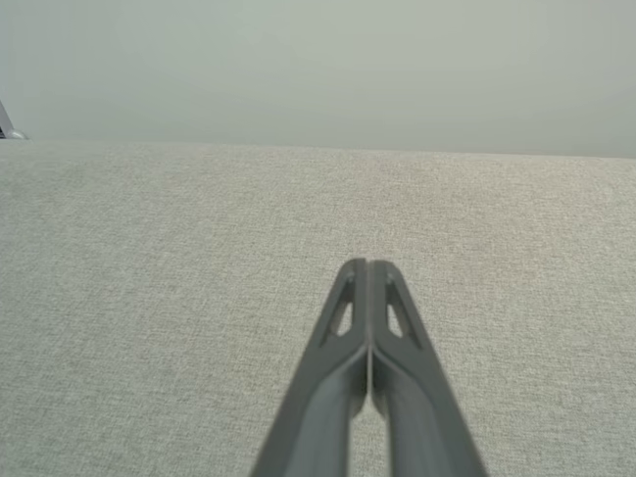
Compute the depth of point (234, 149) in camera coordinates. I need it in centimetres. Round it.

50 cm

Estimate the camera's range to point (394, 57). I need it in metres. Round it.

0.62 m

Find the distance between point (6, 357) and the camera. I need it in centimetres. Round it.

29 cm

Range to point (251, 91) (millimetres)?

701 mm

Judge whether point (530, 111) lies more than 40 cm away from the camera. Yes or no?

yes

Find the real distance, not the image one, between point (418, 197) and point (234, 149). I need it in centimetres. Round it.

21 cm

